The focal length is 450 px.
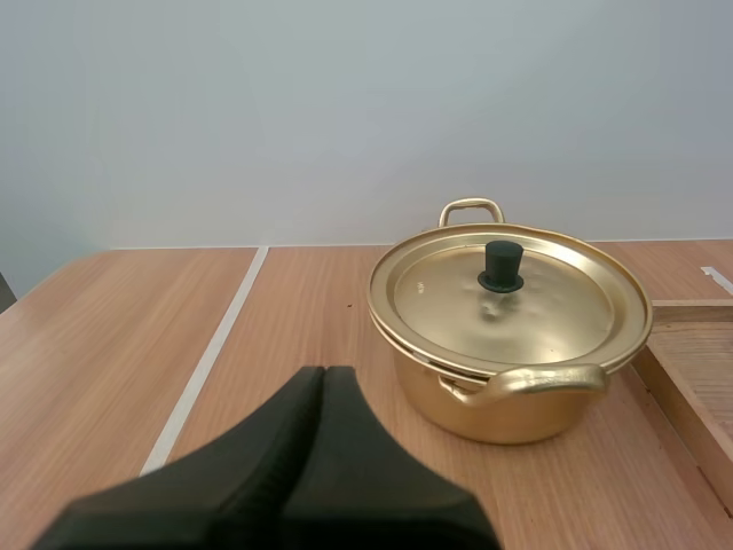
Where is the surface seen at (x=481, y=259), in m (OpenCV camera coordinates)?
(0.074, -0.010, 0.308)

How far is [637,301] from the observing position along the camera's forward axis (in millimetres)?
261

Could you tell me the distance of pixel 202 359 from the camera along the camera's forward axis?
0.340 metres

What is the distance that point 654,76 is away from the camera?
396mm

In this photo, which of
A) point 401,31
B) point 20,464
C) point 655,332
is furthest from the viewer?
point 401,31

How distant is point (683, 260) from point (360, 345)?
33.9 centimetres

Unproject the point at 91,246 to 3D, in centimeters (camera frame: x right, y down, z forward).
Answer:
(-32.8, -3.1, 51.1)

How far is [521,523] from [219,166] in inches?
15.93

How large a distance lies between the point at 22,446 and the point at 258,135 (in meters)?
0.310

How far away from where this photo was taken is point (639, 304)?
25.9 centimetres

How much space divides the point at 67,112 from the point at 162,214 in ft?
0.417

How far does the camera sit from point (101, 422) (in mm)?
289

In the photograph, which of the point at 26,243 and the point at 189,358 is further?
the point at 26,243

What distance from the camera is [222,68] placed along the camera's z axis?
40.4 cm

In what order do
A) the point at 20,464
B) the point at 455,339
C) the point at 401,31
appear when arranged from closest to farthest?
the point at 455,339 → the point at 20,464 → the point at 401,31

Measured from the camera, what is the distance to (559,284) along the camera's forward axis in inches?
10.93

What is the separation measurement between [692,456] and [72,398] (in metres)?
0.398

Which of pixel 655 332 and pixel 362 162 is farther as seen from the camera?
pixel 362 162

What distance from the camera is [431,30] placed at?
38.3 cm

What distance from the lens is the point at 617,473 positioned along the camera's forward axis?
246 millimetres

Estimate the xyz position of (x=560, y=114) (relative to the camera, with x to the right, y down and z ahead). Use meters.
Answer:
(0.175, -0.150, 0.416)

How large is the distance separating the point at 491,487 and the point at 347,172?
1.047 feet

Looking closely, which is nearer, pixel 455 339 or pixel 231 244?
pixel 455 339
